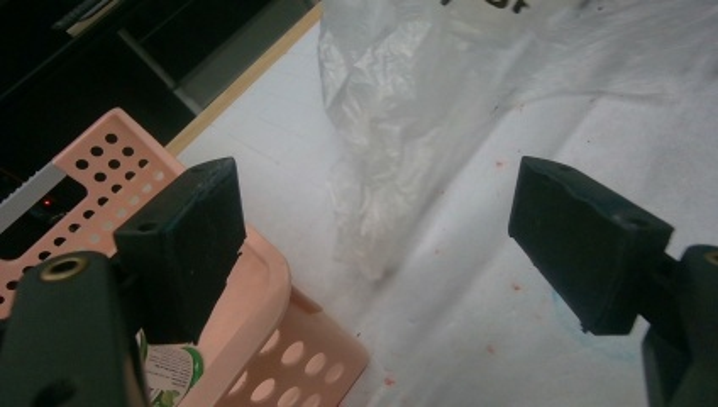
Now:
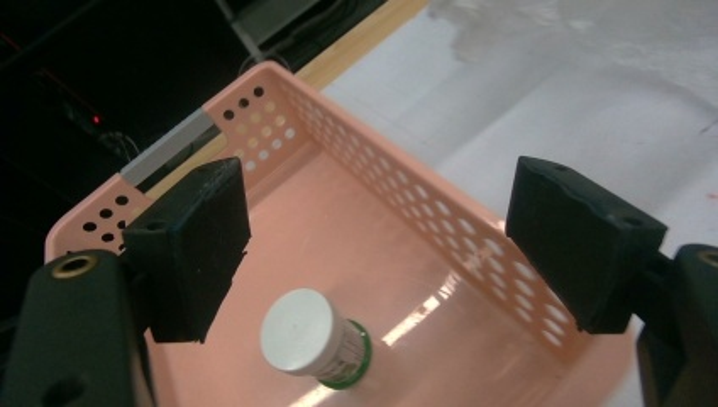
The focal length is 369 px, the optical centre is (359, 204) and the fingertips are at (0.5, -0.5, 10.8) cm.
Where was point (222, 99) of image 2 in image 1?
[72, 148]
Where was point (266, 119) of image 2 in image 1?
[126, 165]
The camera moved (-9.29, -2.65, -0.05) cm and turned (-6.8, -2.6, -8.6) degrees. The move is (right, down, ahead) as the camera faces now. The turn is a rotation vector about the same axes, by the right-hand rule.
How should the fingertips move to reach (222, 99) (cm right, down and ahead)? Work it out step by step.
In image 1: (72, 148)
Lens distortion: small
Without the rotation = (72, 148) rotated by (6.8, 2.6, 8.6) degrees = (104, 63)
Disparity in x = 104 − 222 = -118 px
Pixels from centre = 104 − 359 = -255 px
Depth = (focal length × move right − pixels from centre × move ahead) / disparity = (369 × (-9.29) − (-255) × (-0.05)) / (-118) = (-3428.01 − 12.75) / (-118) = -3440.76 / (-118) = 29.2 cm
Right of the camera = (x − centre x) × depth / focal length = (222 − 359) × 29.2 / 369 = -10.8 cm
Down from the camera = (y − centre y) × depth / focal length = (99 − 204) × 29.2 / 369 = -8.3 cm
From the fingertips = (right, down, depth) − fingertips = (-10.8, -8.3, 29.2) − (0.5, -0.5, 10.8) = (-11.3, -7.8, 18.4) cm
Would closing now pinch that exact spot? no
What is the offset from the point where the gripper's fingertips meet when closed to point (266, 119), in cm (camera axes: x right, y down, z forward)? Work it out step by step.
In image 1: (126, 165)
Lens distortion: small
Without the rotation = (126, 165) rotated by (6.8, 2.6, 8.6) degrees = (155, 88)
Disparity in x = 155 − 266 = -111 px
Pixels from centre = 155 − 359 = -204 px
Depth = (focal length × move right − pixels from centre × move ahead) / disparity = (369 × (-9.29) − (-204) × (-0.05)) / (-111) = (-3428.01 − 10.2) / (-111) = -3438.21 / (-111) = 31.0 cm
Right of the camera = (x − centre x) × depth / focal length = (266 − 359) × 31.0 / 369 = -7.8 cm
Down from the camera = (y − centre y) × depth / focal length = (119 − 204) × 31.0 / 369 = -7.1 cm
From the fingertips = (right, down, depth) − fingertips = (-7.8, -7.1, 31.0) − (0.5, -0.5, 10.8) = (-8.3, -6.6, 20.2) cm
Would closing now pinch that exact spot? no
